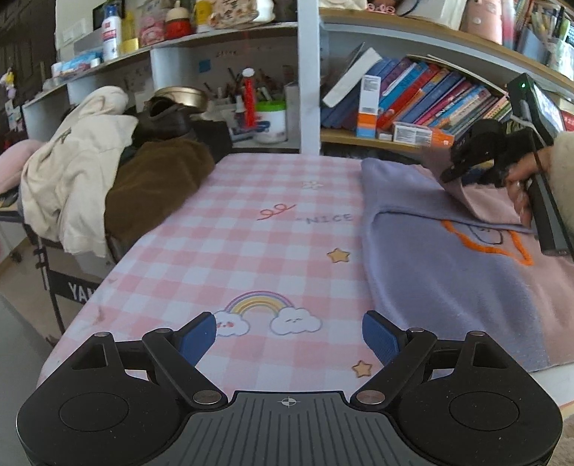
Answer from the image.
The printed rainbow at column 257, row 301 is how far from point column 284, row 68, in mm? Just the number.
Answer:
707
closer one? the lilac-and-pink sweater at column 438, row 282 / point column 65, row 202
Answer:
lilac-and-pink sweater at column 438, row 282
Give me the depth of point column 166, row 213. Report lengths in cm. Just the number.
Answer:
38.4
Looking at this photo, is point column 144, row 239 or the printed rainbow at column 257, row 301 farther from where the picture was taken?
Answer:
point column 144, row 239
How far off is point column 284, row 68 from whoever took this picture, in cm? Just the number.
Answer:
71.1
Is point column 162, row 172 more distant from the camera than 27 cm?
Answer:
Yes
